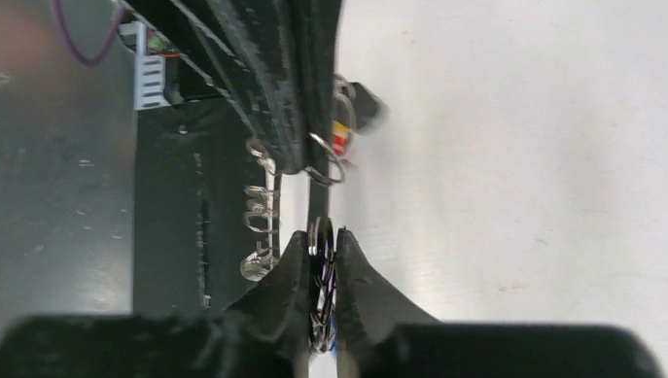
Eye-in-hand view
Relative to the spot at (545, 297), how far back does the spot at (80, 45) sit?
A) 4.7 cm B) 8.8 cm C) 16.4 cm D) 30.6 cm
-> B
